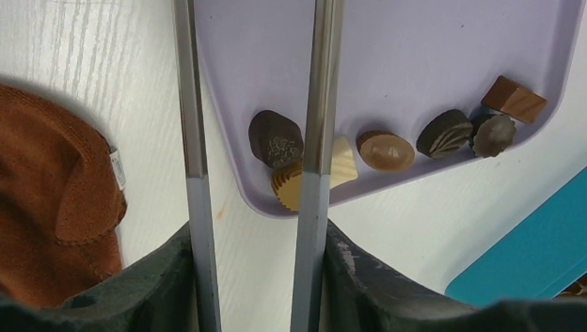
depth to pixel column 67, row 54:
0.190 meters
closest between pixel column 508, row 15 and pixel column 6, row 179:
pixel column 6, row 179
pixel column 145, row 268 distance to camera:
0.090 meters
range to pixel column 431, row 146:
0.266 meters
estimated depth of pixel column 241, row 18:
0.204 meters
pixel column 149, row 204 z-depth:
0.247 meters
